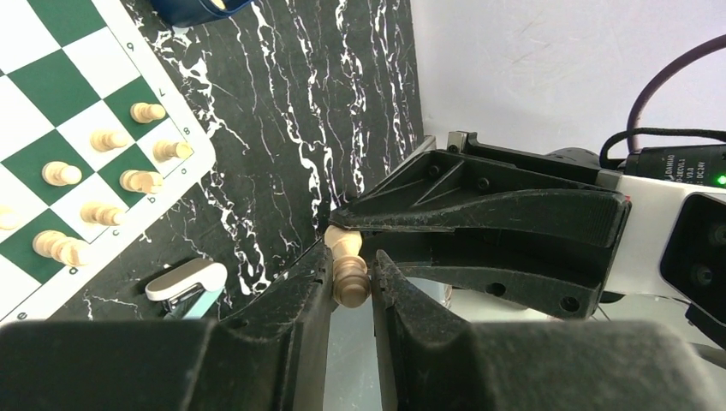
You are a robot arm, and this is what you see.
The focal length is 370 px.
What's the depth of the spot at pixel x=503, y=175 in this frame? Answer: 7.2 inches.
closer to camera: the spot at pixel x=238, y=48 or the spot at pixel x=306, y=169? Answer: The spot at pixel x=238, y=48.
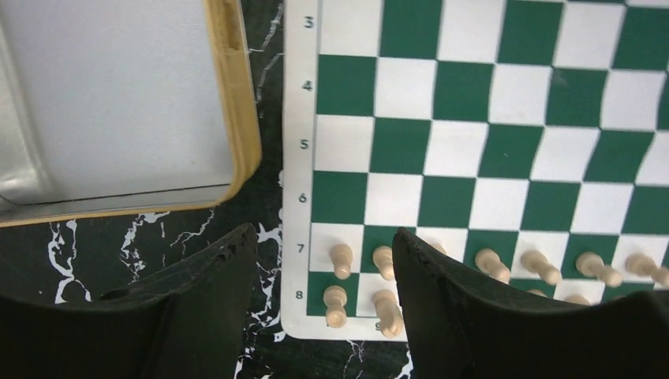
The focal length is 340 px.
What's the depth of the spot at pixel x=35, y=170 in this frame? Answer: 8.8 inches.
